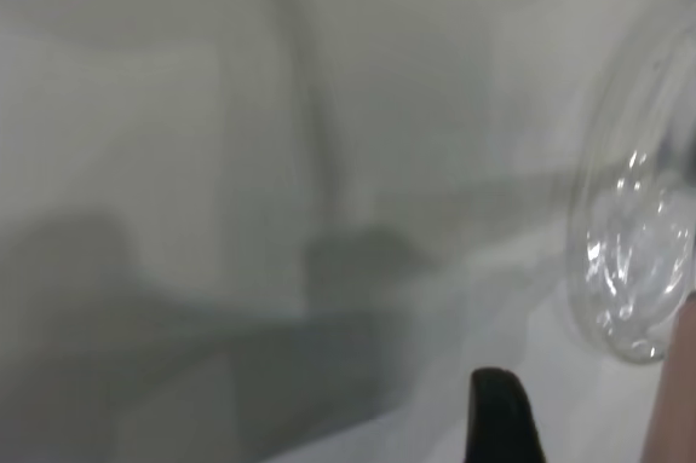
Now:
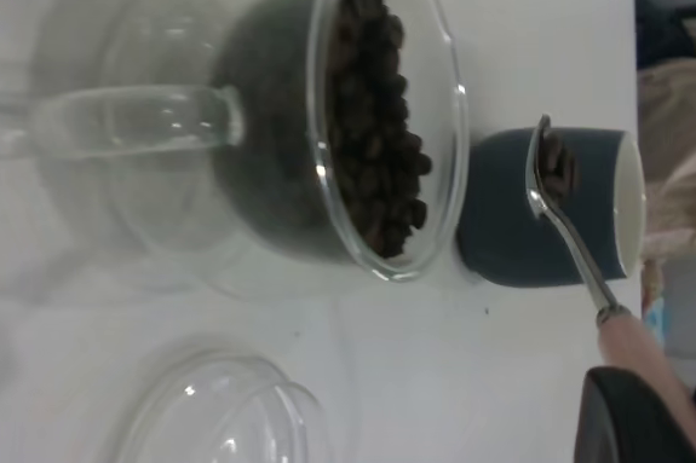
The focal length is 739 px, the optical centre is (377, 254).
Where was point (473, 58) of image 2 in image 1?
out of view
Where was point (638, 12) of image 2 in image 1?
out of view
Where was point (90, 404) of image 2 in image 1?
[595, 40]
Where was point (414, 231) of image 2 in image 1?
out of view
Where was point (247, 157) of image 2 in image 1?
out of view
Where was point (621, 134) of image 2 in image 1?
out of view
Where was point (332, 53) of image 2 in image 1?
out of view
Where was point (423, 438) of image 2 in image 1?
out of view
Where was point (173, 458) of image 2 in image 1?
[641, 153]
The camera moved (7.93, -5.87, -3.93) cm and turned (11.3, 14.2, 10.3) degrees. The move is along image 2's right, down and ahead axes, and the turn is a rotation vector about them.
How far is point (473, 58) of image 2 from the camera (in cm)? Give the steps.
Match in image 1: out of view, so can't triangulate
Estimated depth ≈ 44.5 cm
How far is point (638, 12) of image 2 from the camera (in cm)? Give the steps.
Match in image 1: out of view, so can't triangulate
Estimated depth ≈ 113.5 cm
